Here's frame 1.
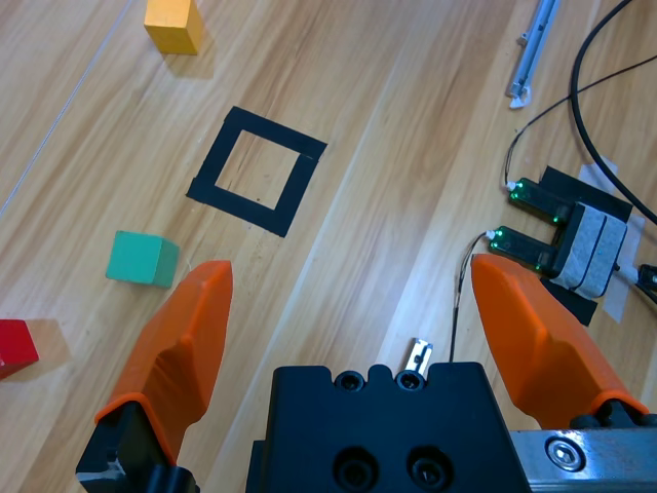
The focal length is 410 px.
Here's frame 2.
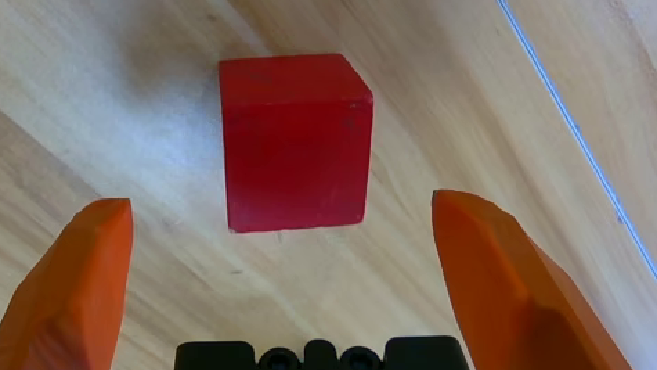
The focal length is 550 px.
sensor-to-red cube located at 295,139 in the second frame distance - 144 mm.
